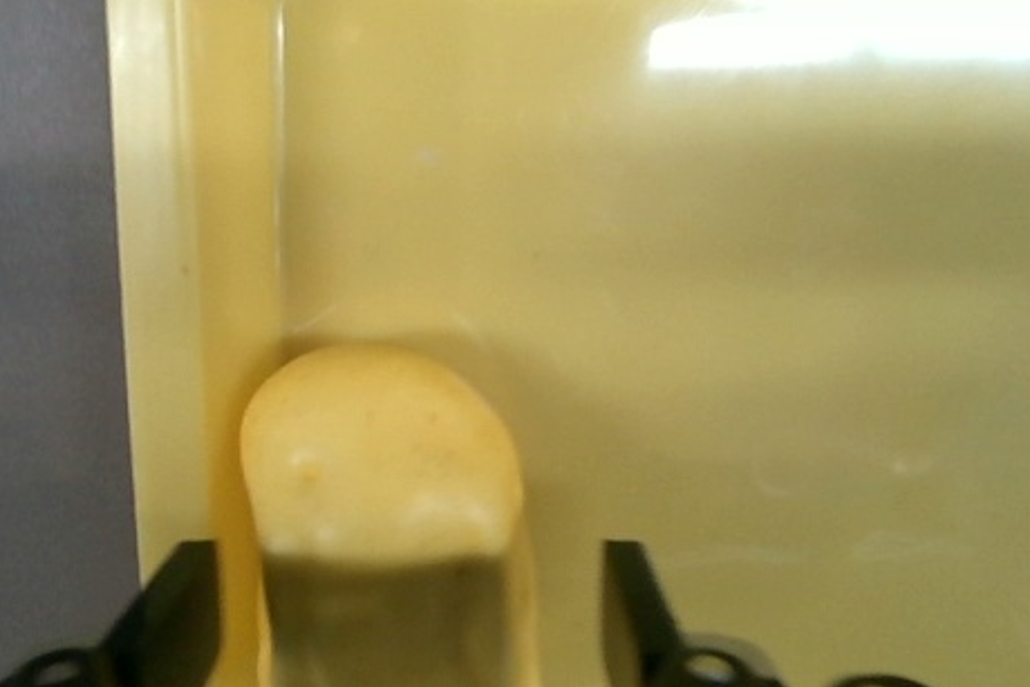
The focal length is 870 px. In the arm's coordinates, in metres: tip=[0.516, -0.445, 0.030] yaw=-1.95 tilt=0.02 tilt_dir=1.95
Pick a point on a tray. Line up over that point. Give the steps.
Tray: pixel (820, 303)
Spot straight below the gripper: (414, 594)
Error right in the picture ≈ 0.092 m
Error up in the picture ≈ 0.053 m
Picture right, in the arm's axes = (cos(yaw), sin(yaw)) = (cos(-1.95), sin(-1.95)) = (-0.370, -0.929)
Picture up, in the arm's axes = (-sin(yaw), cos(yaw)) = (0.929, -0.370)
Move = error right × picture right + error up × picture up = 0.092 × (-0.370, -0.929) + 0.053 × (0.929, -0.370) = (0.015, -0.105) m
New position = tip + move = (0.516, -0.445) + (0.015, -0.105) = (0.531, -0.550) m
Distance to move = √(0.015² + (-0.105)²) = 0.106 m
Lined up before the move (within 0.02 m)? 0.106 ≥ 0.02, so no
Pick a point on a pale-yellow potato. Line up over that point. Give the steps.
Pale-yellow potato: pixel (379, 459)
Spot straight below the gripper: (414, 594)
Error right in the picture ≈ -0.007 m
Error up in the picture ≈ 0.027 m
Picture right, in the arm's axes = (cos(yaw), sin(yaw)) = (cos(-1.95), sin(-1.95)) = (-0.370, -0.929)
Picture up, in the arm's axes = (-sin(yaw), cos(yaw)) = (0.929, -0.370)
Move = error right × picture right + error up × picture up = -0.007 × (-0.370, -0.929) + 0.027 × (0.929, -0.370) = (0.028, -0.003) m
New position = tip + move = (0.516, -0.445) + (0.028, -0.003) = (0.544, -0.448) m
Distance to move = √(0.028² + (-0.003)²) = 0.028 m
Lined up before the move (within 0.02 m)? 0.028 ≥ 0.02, so no
